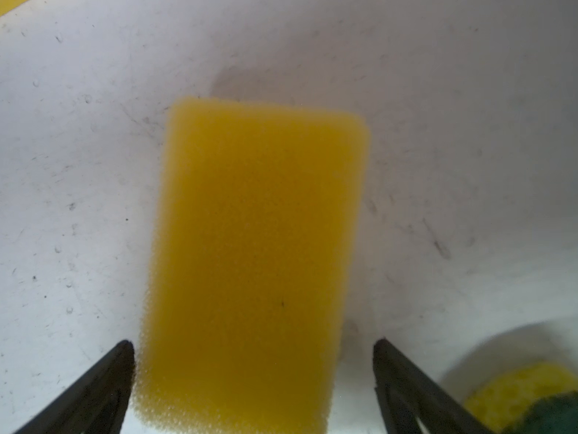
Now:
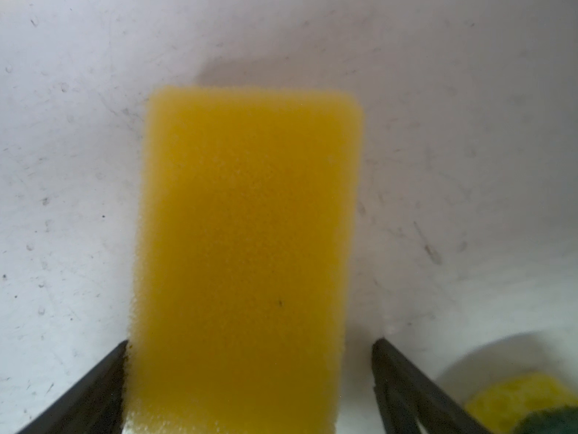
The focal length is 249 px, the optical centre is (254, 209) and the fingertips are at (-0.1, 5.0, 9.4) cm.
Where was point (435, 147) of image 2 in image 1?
[441, 148]
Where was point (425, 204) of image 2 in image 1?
[433, 202]
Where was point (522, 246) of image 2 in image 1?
[528, 241]
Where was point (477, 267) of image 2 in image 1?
[485, 261]
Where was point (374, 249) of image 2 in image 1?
[385, 245]
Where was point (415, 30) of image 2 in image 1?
[420, 36]
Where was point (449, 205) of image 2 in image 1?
[456, 202]
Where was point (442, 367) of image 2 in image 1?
[454, 358]
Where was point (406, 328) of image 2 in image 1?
[417, 320]
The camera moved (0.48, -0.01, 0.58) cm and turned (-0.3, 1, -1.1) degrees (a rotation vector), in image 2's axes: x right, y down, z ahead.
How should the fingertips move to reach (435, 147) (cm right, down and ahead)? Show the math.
Match in image 1: (441, 148)
Lens distortion: small
Corrected for the turn = (441, 148) rotated by (0.3, -1, 1.1) degrees = (436, 151)
Parallax in y = 151 - 147 = 4 px, too small to triangulate
Depth by eye ~ 9.4 cm
Right of the camera ~ 6.8 cm
Down from the camera ~ -2.2 cm
From the fingertips = (right, down, depth) - fingertips = (6.8, -2.2, 9.4) - (-0.1, 5.0, 9.4) = (6.9, -7.2, 0.0) cm
Between the fingers? no
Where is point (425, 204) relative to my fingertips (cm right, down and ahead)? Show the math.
Match in image 1: (433, 202)
Lens distortion: small
Corrected for the turn = (433, 202) rotated by (0.3, -1, 1.1) degrees = (427, 204)
Parallax in x = 427 - 425 = 2 px, too small to triangulate
Depth by eye ~ 9.5 cm
Right of the camera = (x - centre x) * depth / focal length = (425 - 254) * 9.5 / 249 = 6.5 cm
Down from the camera = (y - centre y) * depth / focal length = (204 - 209) * 9.5 / 249 = -0.2 cm
From the fingertips = (right, down, depth) - fingertips = (6.5, -0.2, 9.5) - (-0.1, 5.0, 9.4) = (6.6, -5.2, 0.1) cm
Between the fingers? no
